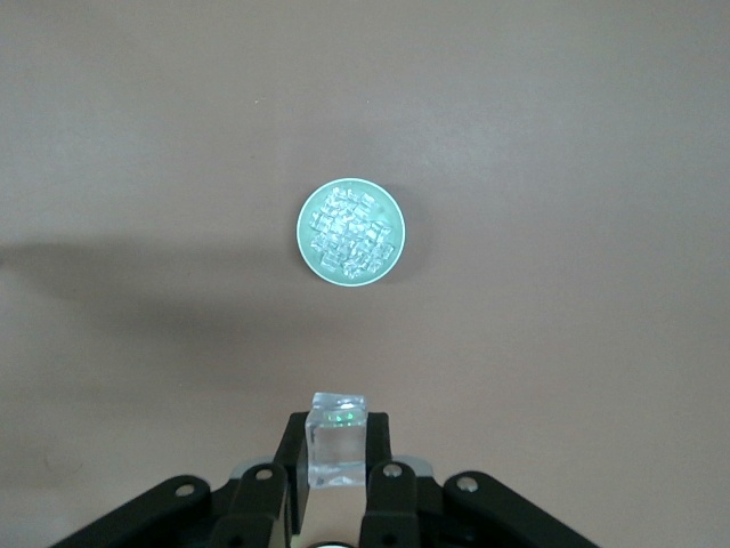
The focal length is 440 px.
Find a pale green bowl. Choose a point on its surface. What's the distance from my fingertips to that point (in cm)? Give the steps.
Where the fingertips would meet: at (338, 436), depth: about 16.4 cm
Pale green bowl: at (389, 214), depth: about 57.2 cm
Ahead = object depth - fingertip depth = 57.2 - 16.4 = 40.8 cm
Right of the fingertips: about 3.9 cm
Down from the fingertips: about -14.0 cm
Total distance = sqrt(ahead^2 + right^2 + down^2) = sqrt(40.8^2 + 3.9^2 + (-14.0)^2) = 43.3 cm
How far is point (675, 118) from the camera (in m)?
0.56
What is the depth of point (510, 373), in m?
0.64
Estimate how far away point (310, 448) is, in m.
0.14
